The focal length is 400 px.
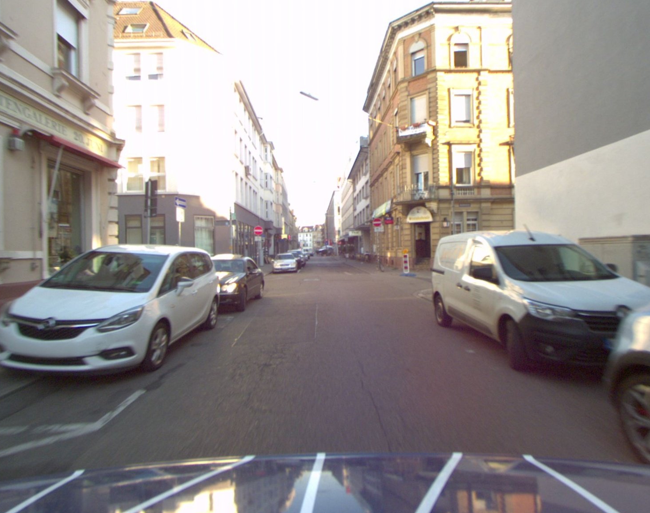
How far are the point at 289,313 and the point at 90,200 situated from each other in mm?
6055

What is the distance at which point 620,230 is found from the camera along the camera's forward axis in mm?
7751

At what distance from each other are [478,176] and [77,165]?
22246 mm

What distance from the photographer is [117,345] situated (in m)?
4.59

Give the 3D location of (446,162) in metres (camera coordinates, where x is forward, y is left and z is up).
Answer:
(25.21, -7.57, 5.87)

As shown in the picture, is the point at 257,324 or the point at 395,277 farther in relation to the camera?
the point at 395,277

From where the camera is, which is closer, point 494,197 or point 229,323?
point 229,323

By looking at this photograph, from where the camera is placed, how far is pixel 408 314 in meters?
10.1

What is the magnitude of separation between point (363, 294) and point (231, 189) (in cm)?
1736

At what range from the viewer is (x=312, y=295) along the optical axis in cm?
1405

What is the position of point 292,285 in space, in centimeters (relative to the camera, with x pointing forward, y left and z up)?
(1750, 144, -128)

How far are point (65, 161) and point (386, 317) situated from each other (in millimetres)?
8489

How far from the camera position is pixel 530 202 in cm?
1092

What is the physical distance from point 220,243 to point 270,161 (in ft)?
76.3

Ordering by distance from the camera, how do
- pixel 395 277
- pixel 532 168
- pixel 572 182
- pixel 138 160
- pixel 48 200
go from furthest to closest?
pixel 138 160 → pixel 395 277 → pixel 532 168 → pixel 572 182 → pixel 48 200

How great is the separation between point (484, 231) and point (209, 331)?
70.5 ft

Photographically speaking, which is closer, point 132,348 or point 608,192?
point 132,348

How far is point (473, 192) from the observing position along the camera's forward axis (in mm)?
25234

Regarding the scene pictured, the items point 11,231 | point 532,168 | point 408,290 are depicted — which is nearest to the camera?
point 11,231

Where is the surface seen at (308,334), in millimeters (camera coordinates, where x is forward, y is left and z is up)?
(7702, 323, -1496)

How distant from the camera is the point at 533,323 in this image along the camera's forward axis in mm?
4489

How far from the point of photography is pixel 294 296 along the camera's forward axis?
1428 cm

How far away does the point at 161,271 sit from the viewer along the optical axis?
6146 mm
